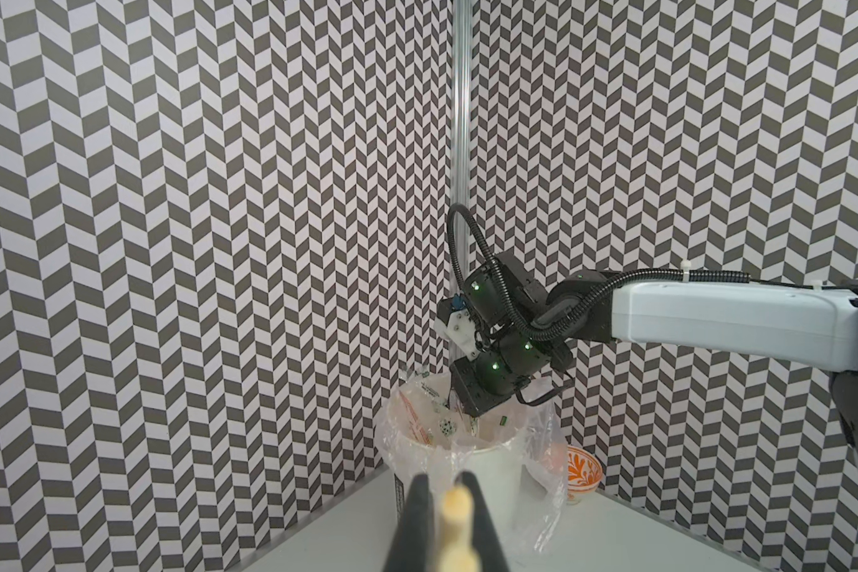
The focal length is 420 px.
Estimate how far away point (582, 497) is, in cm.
73.5
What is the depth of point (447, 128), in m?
0.889
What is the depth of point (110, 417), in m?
0.499
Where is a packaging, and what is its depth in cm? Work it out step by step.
Pixel: (508, 445)
Edges: (374, 434), (566, 488)
Size in pixels = √((566 − 374)² + (488 − 434)²) = 199 px
Physical size ≈ 23.8 cm
Distance from the camera = focal length × physical size / size in pixels = 420 × 23.8 / 199 = 50.2 cm
